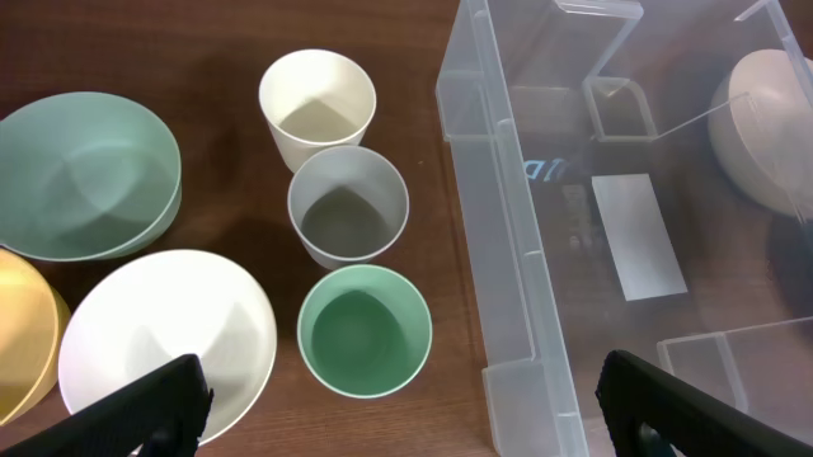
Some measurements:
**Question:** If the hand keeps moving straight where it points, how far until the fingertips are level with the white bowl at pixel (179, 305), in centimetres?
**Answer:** about 16.5 cm

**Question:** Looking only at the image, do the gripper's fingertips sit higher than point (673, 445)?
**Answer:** yes

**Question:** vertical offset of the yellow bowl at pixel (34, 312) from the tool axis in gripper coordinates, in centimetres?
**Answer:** down: 9.7 cm

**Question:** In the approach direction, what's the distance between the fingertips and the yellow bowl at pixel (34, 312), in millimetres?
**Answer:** about 148 mm

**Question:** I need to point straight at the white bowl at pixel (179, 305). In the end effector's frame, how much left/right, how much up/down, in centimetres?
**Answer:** left: 16.1 cm and down: 10.3 cm

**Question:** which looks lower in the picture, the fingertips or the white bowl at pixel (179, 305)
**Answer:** the fingertips

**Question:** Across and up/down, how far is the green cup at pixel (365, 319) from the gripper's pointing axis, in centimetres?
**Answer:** left: 3.3 cm and down: 12.8 cm

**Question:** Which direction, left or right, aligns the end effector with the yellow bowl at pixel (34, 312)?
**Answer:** left

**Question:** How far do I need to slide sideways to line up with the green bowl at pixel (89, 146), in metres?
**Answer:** left: 0.242 m

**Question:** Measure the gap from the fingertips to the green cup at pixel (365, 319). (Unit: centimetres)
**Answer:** about 22.5 cm

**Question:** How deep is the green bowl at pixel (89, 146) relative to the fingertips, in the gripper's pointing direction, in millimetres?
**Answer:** about 234 mm

